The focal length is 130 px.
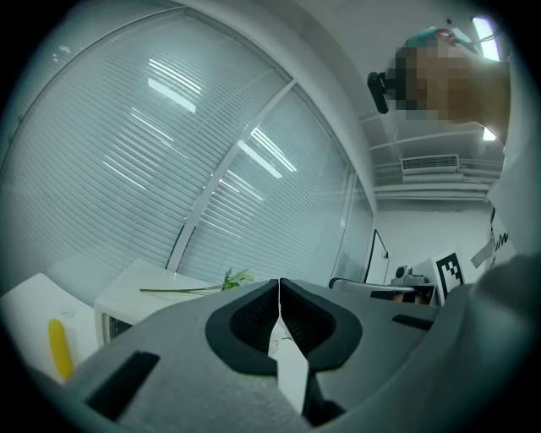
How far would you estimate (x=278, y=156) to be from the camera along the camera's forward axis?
631mm

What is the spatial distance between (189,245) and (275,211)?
407 mm

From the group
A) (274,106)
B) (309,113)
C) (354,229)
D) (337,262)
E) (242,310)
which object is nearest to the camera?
(242,310)

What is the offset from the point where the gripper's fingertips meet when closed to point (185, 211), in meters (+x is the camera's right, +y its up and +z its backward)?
(-0.312, 0.071, -0.276)

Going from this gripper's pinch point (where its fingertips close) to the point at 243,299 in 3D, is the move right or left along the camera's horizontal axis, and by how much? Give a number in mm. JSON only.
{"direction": "left", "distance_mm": 27}

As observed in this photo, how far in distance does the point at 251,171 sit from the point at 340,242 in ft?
3.170

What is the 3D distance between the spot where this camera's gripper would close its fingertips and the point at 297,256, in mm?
660

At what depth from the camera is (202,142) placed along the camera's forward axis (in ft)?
1.324

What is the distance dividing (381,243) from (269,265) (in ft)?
4.006

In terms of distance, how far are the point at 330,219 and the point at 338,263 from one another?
0.438m

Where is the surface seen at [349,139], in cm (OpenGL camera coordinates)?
(86.5, 88.7, -121.6)

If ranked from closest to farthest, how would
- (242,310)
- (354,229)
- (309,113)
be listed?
(242,310), (309,113), (354,229)

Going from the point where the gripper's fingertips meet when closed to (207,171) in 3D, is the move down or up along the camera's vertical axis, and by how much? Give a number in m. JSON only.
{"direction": "up", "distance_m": 0.222}

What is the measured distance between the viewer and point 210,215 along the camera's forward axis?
1.462ft

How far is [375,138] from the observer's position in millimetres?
1630

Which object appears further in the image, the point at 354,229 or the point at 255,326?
the point at 354,229

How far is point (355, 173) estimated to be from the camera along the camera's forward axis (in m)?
1.261

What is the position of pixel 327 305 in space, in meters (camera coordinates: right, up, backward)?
(0.030, -0.050, -0.061)

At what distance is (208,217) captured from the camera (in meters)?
0.441

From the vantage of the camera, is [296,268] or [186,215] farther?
[296,268]

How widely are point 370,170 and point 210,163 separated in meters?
2.344

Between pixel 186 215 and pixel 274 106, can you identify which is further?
pixel 274 106

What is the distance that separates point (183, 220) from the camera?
1.252 feet

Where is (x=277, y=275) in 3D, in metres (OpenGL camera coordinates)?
(0.018, -0.314, -0.649)

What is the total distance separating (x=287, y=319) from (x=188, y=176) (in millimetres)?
486

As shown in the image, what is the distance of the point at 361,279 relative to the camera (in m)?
1.547

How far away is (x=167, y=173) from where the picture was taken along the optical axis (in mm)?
343
